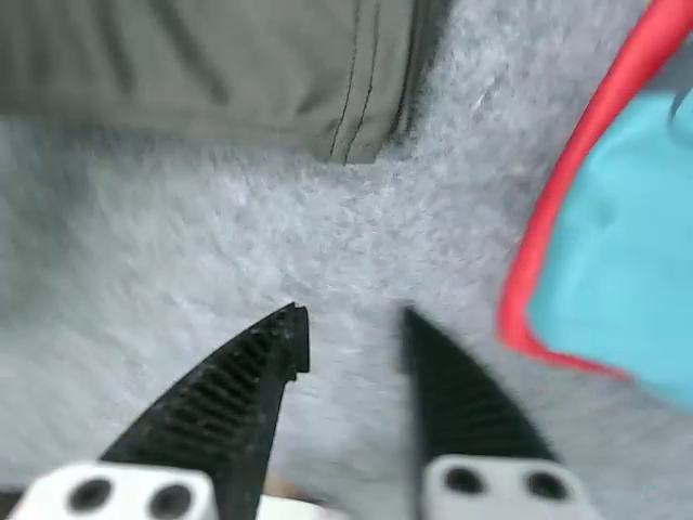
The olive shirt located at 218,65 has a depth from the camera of 19 centimetres.
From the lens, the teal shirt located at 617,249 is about 17 centimetres away.
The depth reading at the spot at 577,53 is 18 centimetres.
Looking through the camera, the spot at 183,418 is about 9 centimetres away.
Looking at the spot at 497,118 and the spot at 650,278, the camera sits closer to the spot at 650,278.
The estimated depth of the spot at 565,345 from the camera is 18 centimetres.
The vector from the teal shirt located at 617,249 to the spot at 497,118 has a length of 6 centimetres.
